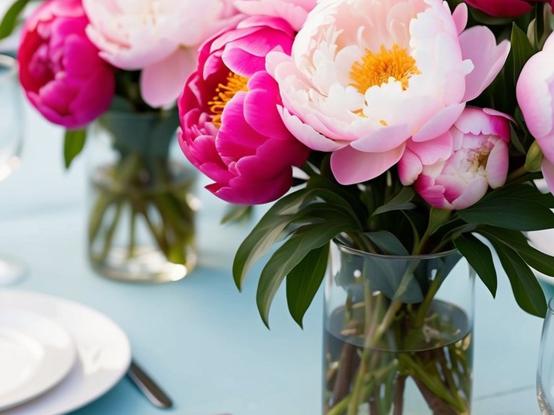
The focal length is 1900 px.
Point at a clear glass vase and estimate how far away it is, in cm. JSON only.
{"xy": [139, 198], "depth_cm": 170.1}
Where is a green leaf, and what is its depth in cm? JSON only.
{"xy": [294, 258], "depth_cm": 127.5}
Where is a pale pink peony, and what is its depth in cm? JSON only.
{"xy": [383, 76], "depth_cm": 127.8}
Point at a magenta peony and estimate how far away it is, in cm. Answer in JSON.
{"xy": [240, 114], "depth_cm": 126.5}
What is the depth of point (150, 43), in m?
1.488
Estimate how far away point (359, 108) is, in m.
1.248
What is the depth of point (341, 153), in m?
1.274
